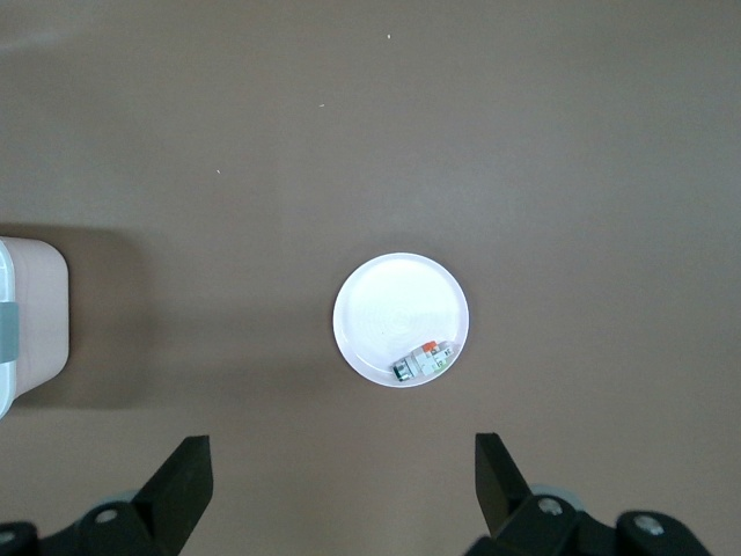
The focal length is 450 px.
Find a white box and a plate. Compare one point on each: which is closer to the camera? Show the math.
White box: pixel (35, 283), depth ≈ 54.0 cm
Plate: pixel (400, 304), depth ≈ 62.5 cm
Depths: 54.0 < 62.5
Closer: white box
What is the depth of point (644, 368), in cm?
63.1
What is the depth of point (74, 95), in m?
0.61
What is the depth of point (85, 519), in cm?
10.3
